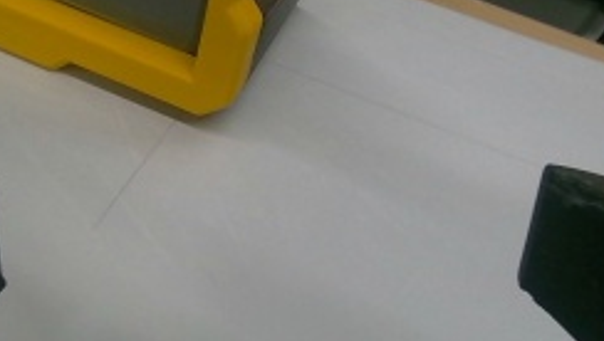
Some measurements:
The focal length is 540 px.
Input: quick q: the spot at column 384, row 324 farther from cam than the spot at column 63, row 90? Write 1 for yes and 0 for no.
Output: 0
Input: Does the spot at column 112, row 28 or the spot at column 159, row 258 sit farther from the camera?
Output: the spot at column 112, row 28
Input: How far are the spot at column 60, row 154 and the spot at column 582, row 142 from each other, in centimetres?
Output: 26.4 cm
